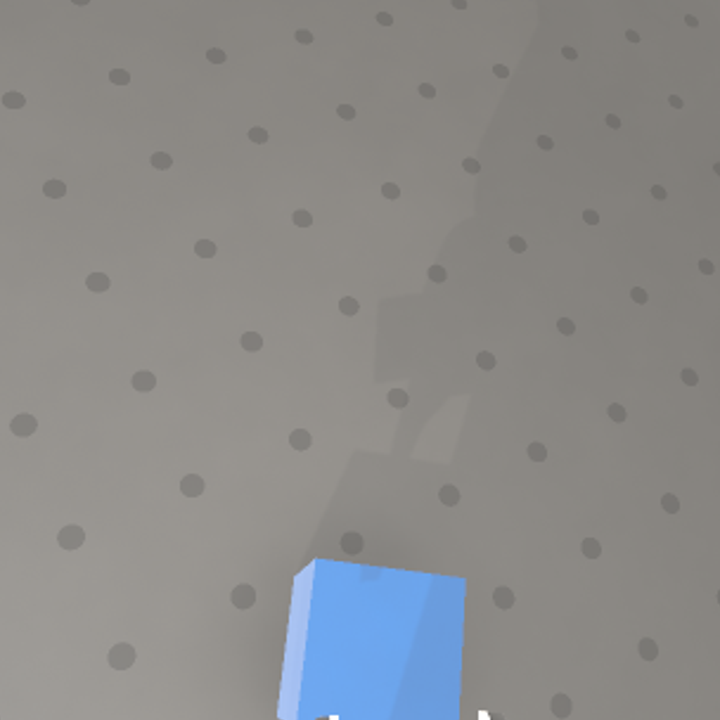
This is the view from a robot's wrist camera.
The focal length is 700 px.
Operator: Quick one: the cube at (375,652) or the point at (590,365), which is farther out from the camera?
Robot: point at (590,365)
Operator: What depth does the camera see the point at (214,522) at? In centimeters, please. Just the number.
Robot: 27.3
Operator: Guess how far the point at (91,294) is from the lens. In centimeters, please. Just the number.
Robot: 30.1
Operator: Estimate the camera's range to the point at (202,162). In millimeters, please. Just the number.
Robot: 340
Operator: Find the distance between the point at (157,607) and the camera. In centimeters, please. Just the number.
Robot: 25.6
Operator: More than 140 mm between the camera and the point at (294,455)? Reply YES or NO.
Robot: YES
